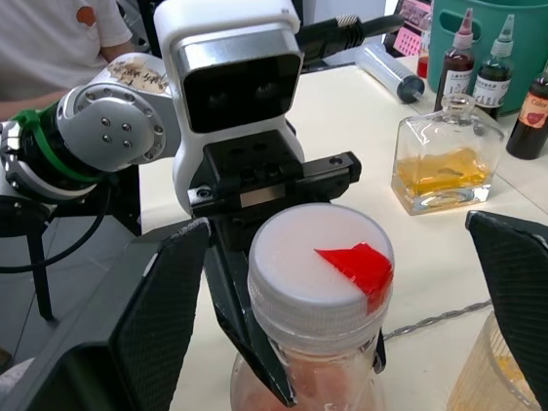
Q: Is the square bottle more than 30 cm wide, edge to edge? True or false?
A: false
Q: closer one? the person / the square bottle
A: The square bottle is closest.
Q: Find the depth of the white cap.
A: About 9.0 cm from the camera.
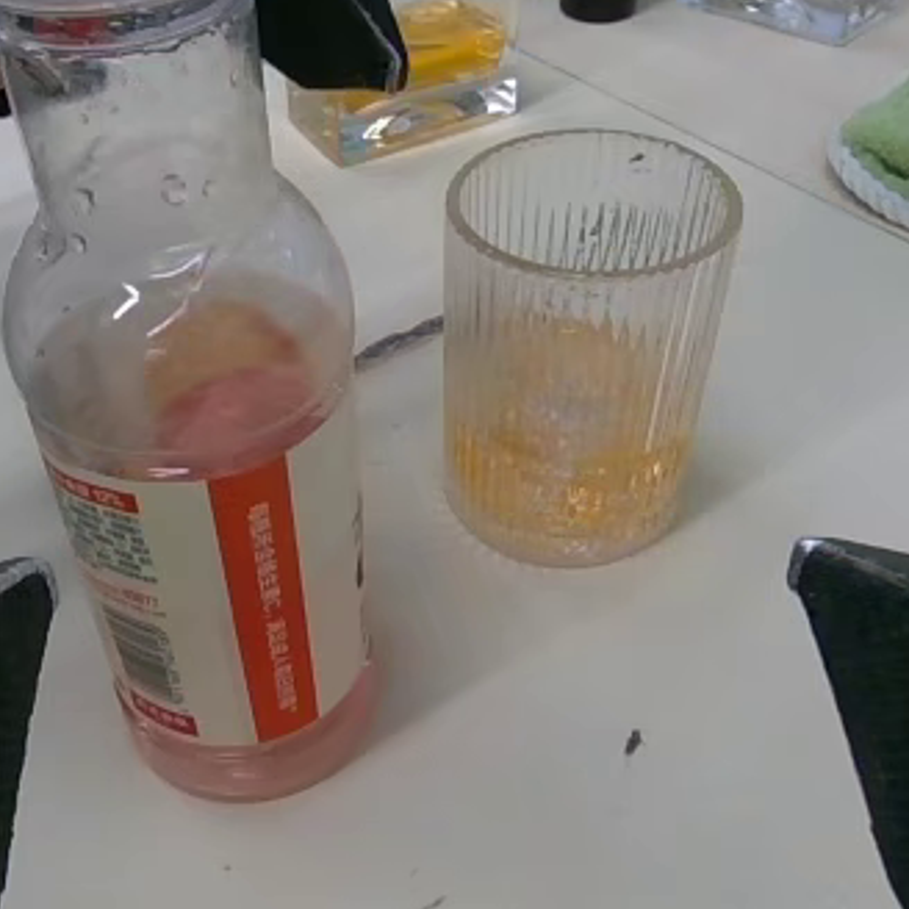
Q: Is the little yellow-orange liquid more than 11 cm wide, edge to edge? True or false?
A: false
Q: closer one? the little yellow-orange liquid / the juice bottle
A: The juice bottle is closest.
